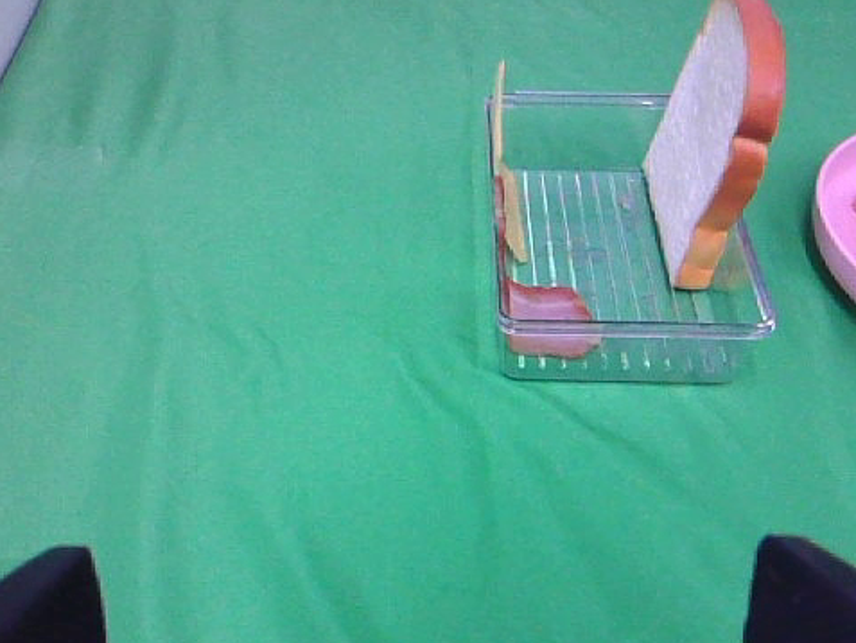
Suppose a hand presses on the camera-view right side of the bread slice at pixel (707, 153) and shoves it sideways; will the bread slice at pixel (707, 153) go away from the gripper or toward the gripper?

Toward the gripper.

Cropping away the half of the image without the bread slice at pixel (707, 153), which half would be kept, left or right?

Right.

